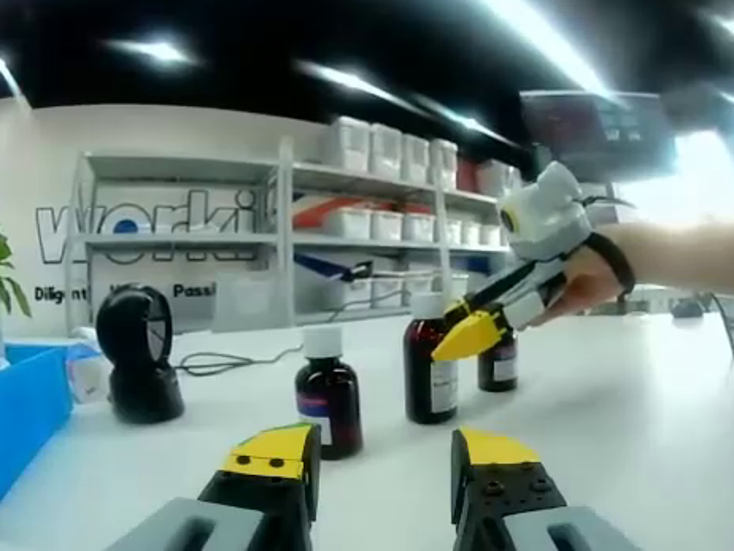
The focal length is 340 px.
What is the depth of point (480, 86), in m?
2.522
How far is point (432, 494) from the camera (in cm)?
17.4
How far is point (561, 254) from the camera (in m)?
0.272
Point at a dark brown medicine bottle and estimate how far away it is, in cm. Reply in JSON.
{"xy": [326, 383], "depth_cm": 21.8}
